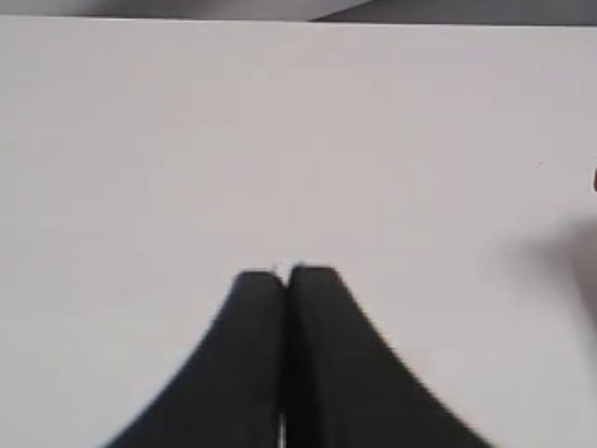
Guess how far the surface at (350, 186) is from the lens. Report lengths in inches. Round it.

19 in

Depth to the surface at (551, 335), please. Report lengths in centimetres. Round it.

40 cm

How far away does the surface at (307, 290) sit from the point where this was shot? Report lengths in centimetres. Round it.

11 cm

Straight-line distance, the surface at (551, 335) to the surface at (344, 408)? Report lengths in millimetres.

331 mm

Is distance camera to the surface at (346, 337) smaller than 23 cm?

Yep

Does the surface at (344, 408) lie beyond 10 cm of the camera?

Nope

